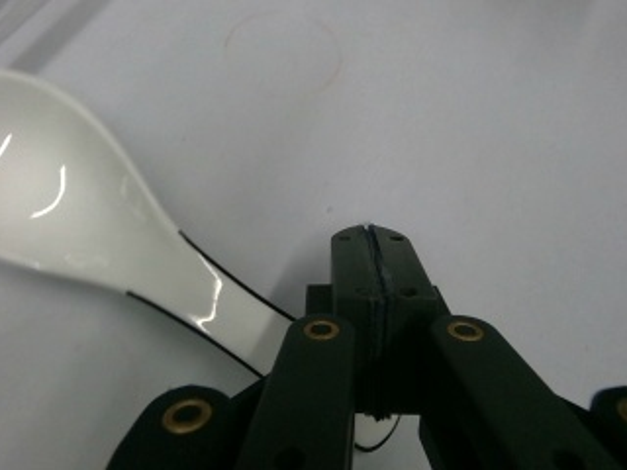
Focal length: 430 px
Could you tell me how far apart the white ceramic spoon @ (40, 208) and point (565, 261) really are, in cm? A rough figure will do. Around 14 centimetres.
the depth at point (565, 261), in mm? Point (565, 261) sits about 118 millimetres away.
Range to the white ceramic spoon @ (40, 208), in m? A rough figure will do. It's about 0.11 metres away.
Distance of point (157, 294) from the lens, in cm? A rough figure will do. Close to 11 centimetres.
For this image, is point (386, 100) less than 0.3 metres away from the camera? yes
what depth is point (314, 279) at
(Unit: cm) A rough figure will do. The depth is 11 centimetres.
